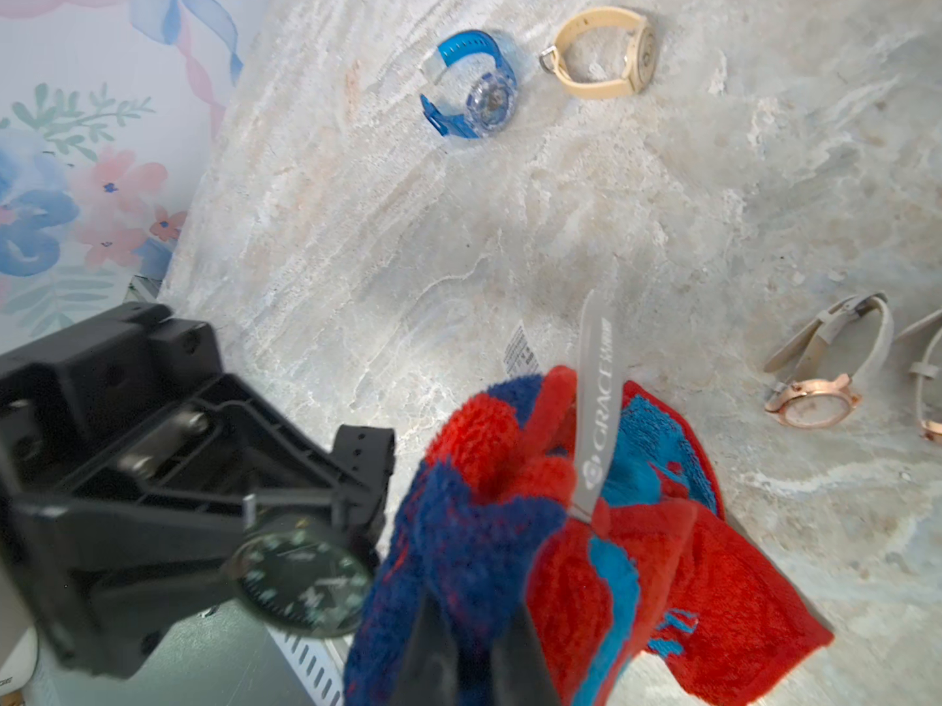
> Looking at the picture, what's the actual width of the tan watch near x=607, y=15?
0.078 metres.
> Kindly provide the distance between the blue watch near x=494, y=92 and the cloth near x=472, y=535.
0.300 metres.
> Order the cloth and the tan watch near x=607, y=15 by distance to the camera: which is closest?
The cloth.
